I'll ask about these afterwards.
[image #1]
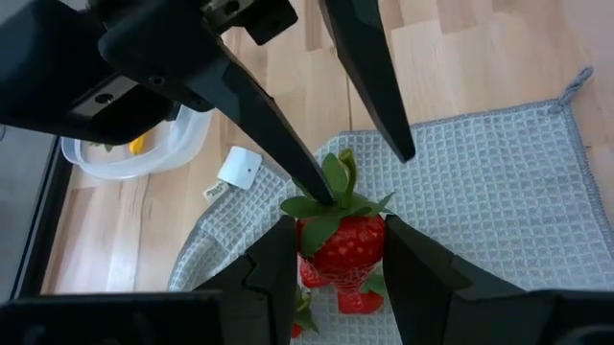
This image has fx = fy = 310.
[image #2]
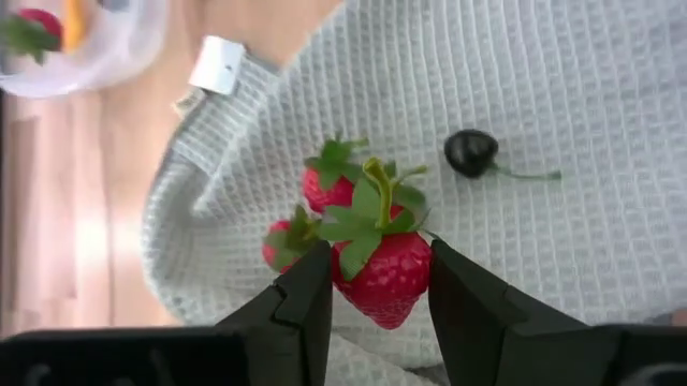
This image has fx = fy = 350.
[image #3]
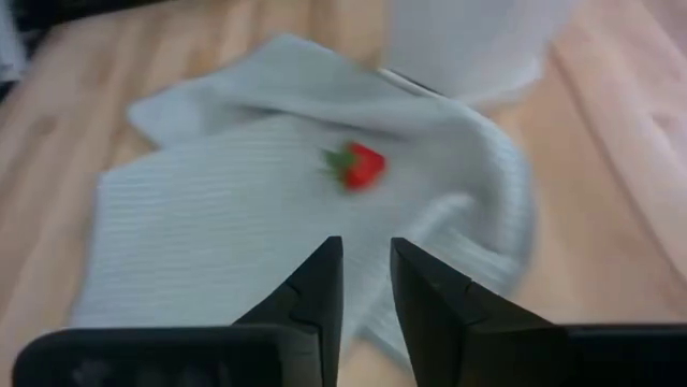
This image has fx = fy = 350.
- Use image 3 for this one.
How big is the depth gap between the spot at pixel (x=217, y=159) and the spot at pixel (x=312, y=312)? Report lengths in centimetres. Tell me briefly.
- About 21.6 centimeters further away.
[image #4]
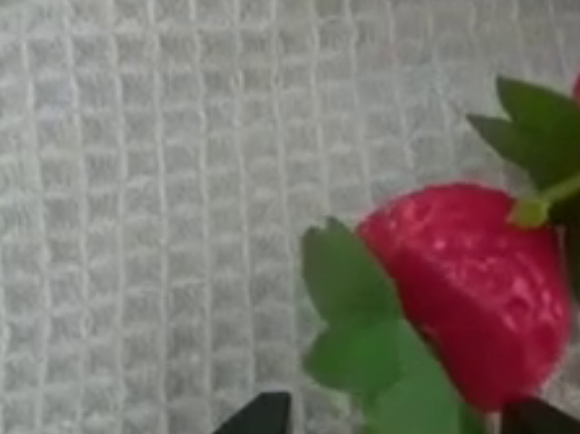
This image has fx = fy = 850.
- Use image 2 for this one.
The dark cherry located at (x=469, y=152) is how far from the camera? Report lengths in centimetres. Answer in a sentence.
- Its depth is about 16.9 centimeters.
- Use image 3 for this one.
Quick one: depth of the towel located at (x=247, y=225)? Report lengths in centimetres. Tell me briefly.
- 25.5 centimeters, roughly.
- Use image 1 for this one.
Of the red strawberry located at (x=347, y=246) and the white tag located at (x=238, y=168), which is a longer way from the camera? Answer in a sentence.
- The white tag, it's more distant.
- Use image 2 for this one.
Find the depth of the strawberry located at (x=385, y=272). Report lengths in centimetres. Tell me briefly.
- Roughly 9.3 centimeters from the viewpoint.
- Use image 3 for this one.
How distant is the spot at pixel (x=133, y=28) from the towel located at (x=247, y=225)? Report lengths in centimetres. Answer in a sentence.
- The distance is about 35.4 centimeters.
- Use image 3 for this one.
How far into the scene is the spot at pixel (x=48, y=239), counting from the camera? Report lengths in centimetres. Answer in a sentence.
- The depth is 29.0 centimeters.
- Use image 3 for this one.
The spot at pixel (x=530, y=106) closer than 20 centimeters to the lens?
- Nope.
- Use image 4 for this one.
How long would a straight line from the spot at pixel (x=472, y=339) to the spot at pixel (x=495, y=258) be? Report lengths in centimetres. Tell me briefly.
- Estimated: 1.0 centimeters.
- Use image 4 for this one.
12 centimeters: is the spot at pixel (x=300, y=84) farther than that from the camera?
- Yep.
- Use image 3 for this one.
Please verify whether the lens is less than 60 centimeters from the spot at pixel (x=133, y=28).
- Yep.
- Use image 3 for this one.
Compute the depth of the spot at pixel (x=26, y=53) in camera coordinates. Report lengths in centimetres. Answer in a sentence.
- It's 44.8 centimeters away.
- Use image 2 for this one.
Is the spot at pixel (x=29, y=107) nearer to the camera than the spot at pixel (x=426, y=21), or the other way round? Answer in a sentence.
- The spot at pixel (x=426, y=21) is in front.
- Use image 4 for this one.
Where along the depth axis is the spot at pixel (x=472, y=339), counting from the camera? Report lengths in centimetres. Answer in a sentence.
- That's 10.1 centimeters.
